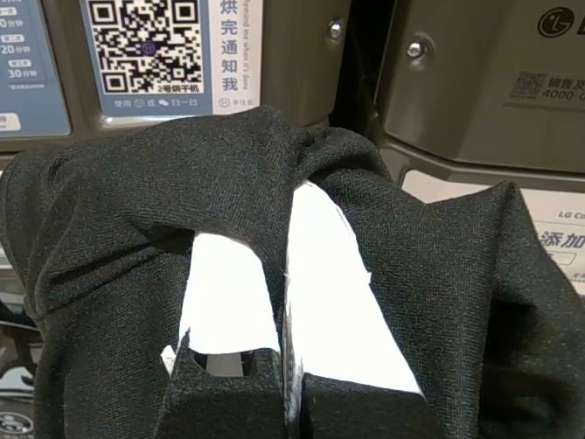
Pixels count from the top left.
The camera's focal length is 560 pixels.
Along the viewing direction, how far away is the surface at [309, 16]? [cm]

33.6 cm, roughly.

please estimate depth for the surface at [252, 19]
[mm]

Somewhere near 322 mm.

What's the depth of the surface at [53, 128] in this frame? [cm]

I'd say 34.7 cm.

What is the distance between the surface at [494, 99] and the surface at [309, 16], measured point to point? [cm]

About 11.9 cm apart.

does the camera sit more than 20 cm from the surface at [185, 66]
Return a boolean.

True

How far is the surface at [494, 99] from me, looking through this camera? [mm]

The surface at [494, 99] sits about 354 mm away.

